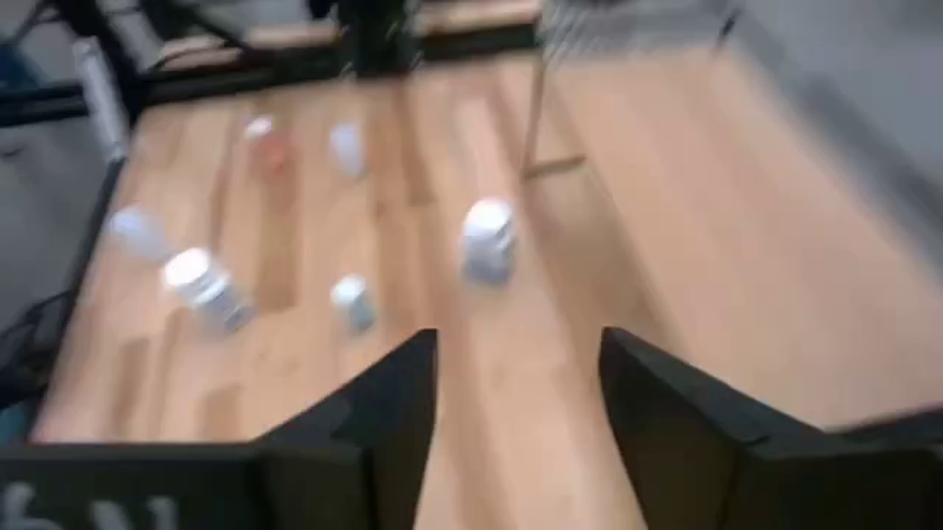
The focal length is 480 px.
### Held up as a printed transparency and seen from its printed side, which side of the white cap near (486, 227) would the white bottle near (195, 274) be on, left or right? Format: JSON
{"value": "left"}

### Would you be wrong to say the white bottle near (195, 274) is in neither the centre nor the left of the picture? Format: JSON
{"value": "yes"}

